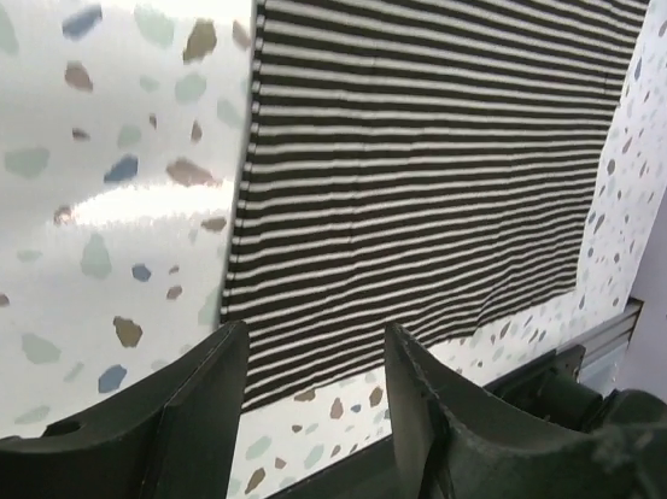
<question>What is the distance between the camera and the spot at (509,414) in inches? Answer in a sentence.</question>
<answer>The photo places the spot at (509,414) at a depth of 3.1 in.</answer>
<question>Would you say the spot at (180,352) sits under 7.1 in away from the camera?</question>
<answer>no</answer>
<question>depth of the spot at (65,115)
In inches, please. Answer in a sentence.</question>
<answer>From where the picture was taken, the spot at (65,115) is about 7.2 in away.</answer>
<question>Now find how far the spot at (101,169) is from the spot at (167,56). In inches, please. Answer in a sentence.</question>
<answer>Between the spot at (167,56) and the spot at (101,169), the distance is 2.2 in.</answer>
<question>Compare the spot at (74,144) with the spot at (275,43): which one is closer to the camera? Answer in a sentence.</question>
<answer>Between the spot at (74,144) and the spot at (275,43), the one closer to the camera is the spot at (74,144).</answer>
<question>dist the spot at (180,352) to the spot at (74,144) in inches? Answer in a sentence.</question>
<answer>The Euclidean distance from the spot at (180,352) to the spot at (74,144) measures 4.6 in.</answer>
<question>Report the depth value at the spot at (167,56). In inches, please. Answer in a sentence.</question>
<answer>From the look of it, the spot at (167,56) is 7.8 in from the camera.</answer>
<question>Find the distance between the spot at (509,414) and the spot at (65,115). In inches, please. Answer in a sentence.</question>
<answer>From the spot at (509,414) to the spot at (65,115) it is 7.4 in.</answer>
